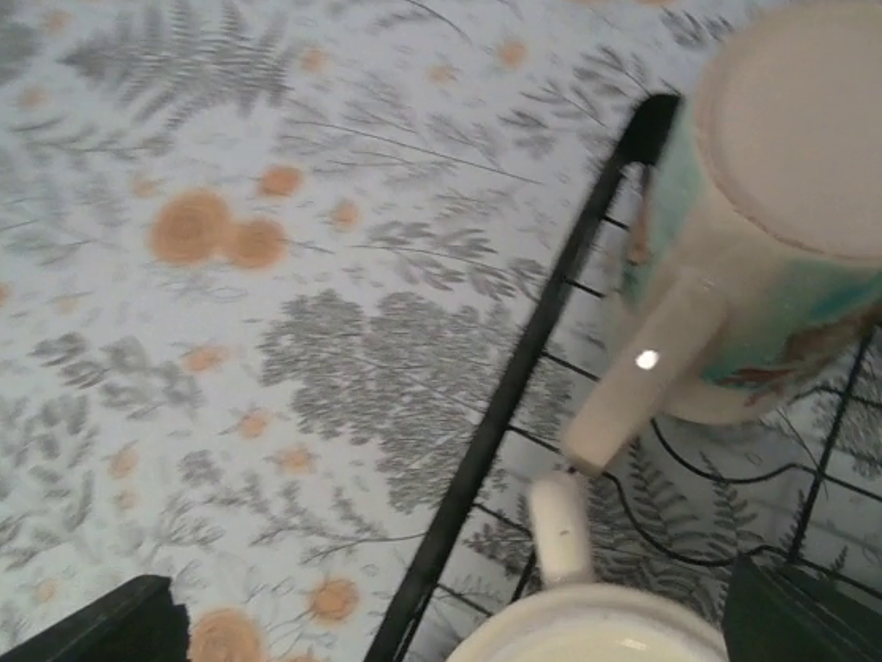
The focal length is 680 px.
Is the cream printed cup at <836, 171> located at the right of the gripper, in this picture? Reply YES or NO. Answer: YES
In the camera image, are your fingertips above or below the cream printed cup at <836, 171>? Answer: In the camera image, the fingertips are below the cream printed cup at <836, 171>.
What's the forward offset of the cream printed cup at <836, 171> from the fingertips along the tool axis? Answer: About 0.090m, forward only.
